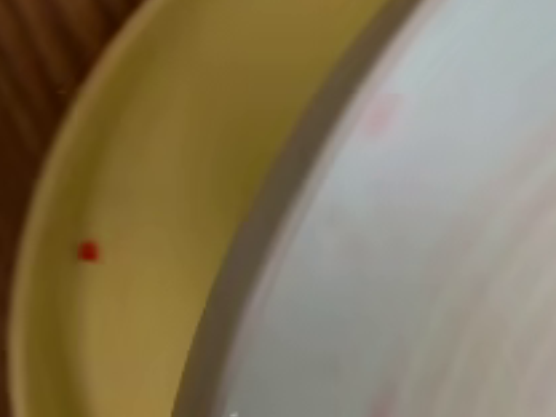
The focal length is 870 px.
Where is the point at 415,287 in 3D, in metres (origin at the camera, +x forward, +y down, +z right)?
(0.108, 0.010, 0.016)

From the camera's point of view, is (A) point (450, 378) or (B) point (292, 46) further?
(B) point (292, 46)

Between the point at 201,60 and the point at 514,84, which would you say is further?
the point at 201,60

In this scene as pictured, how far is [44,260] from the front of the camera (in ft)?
0.511

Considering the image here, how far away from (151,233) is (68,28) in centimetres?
4.3

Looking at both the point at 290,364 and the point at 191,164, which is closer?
the point at 290,364

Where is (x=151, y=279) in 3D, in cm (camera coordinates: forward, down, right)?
(17.1, 1.4, -2.6)

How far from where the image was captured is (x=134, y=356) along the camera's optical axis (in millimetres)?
172

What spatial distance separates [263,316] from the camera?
0.319ft

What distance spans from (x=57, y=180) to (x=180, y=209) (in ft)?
0.091

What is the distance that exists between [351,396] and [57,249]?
0.240 feet

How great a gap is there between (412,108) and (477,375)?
1.47 inches

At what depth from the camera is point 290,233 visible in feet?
0.307

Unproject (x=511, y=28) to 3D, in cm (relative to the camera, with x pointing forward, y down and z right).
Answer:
(10.6, -2.1, 2.7)

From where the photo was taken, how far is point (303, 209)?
0.308ft

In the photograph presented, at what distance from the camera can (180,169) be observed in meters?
0.171

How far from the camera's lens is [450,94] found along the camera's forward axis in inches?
4.11

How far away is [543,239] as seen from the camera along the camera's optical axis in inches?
4.59

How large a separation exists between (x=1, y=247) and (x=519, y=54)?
0.103m

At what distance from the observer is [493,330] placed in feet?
0.381
